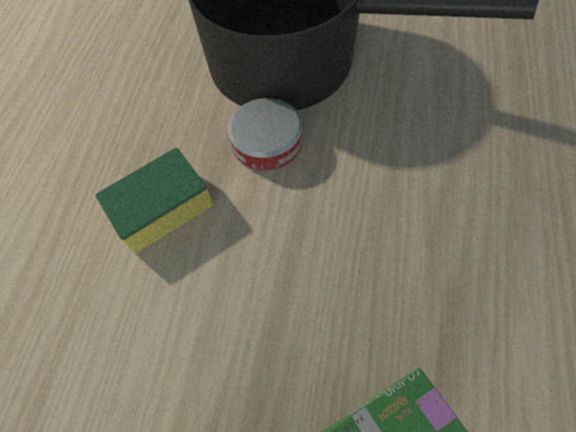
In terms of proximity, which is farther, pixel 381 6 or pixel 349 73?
pixel 349 73

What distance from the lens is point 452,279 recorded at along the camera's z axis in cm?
42.4

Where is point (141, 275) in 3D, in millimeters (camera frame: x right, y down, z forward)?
(-154, 62, 437)

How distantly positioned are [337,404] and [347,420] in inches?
6.49

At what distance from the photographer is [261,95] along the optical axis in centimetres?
50.6

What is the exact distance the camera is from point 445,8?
42.3 cm

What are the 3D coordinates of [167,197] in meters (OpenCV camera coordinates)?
(-0.124, -0.020, 0.432)

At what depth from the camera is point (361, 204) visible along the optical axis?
1.530 feet

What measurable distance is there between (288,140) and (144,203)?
0.168m

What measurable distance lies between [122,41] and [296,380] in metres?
0.521

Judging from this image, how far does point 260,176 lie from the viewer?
1.603 feet

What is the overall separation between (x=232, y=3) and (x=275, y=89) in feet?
0.585

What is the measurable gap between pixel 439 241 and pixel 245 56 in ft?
0.927

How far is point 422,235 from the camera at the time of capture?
0.447 meters

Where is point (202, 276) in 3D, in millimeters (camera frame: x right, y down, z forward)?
(-89, 63, 434)

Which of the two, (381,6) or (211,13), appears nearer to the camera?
(381,6)

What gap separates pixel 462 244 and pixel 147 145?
37.8cm

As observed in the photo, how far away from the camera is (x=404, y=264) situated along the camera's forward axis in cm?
43.3

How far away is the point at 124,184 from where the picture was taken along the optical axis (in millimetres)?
442

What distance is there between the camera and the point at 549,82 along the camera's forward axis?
1.757 feet
